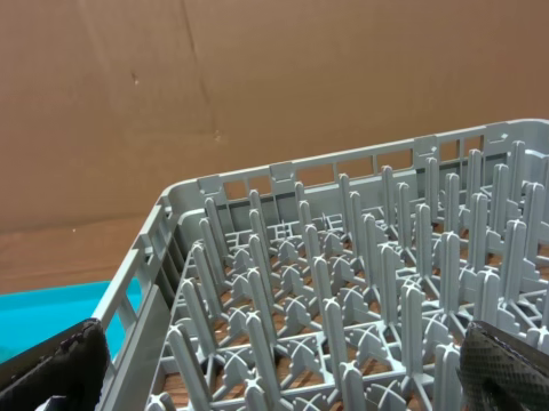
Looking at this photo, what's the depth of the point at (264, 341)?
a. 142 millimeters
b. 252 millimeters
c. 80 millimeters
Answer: b
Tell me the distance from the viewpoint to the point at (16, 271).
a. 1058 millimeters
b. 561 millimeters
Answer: b
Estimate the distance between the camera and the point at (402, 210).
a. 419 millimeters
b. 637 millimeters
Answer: a
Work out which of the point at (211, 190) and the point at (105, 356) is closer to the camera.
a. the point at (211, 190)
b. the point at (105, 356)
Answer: b
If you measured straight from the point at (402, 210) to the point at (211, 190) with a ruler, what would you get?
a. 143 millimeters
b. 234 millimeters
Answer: b
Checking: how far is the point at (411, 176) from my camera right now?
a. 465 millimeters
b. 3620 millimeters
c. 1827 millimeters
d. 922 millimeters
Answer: a
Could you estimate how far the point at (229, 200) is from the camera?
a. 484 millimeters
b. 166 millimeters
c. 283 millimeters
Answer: a
